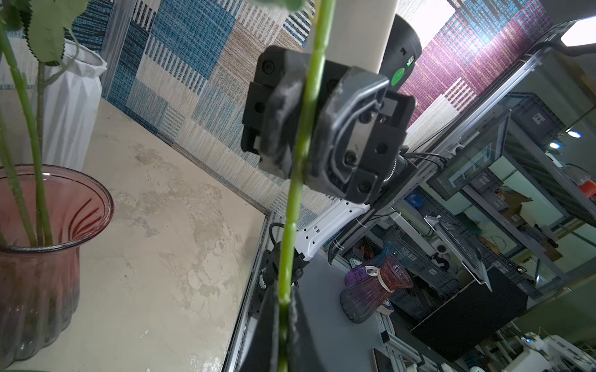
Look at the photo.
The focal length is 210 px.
<question>gripper pushed 2.1 inches where it points... still short of the red vase at (42,278)?</question>
<answer>Yes.</answer>
<question>Which side would I find the red vase at (42,278) on relative to my fingers, left or right?</question>
<answer>Left.</answer>
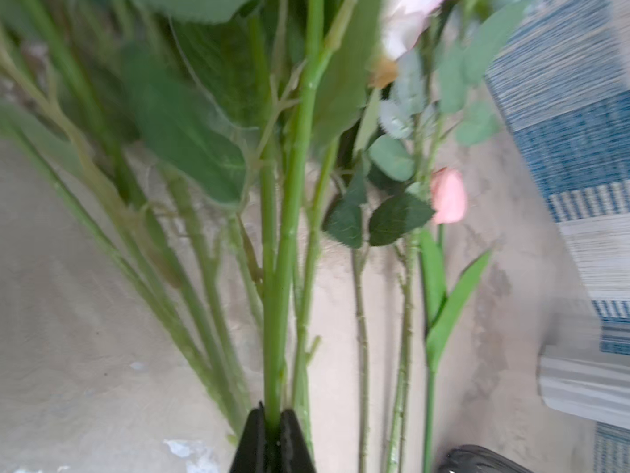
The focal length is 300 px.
<question>gripper pushed 4.2 inches where it points... still short of the pink bloom at (448,186)?</question>
<answer>Yes.</answer>
<question>Which side would I find the pink bloom at (448,186) on relative to my fingers, left or right?</question>
<answer>Right.</answer>
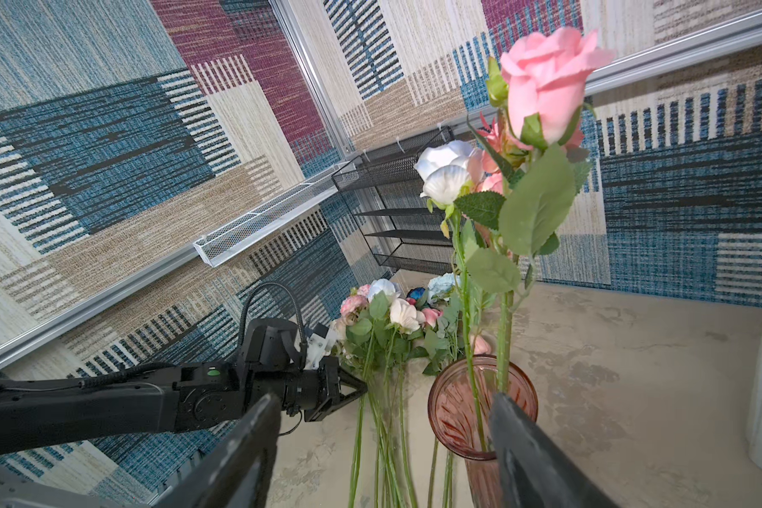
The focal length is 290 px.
<question>gripper pushed 3 inches where it points... still short of the stem at (410,487)?</question>
<answer>Yes.</answer>
<question>Which side would I find the stem at (410,487) on relative to my fingers, left or right?</question>
<answer>Right.</answer>
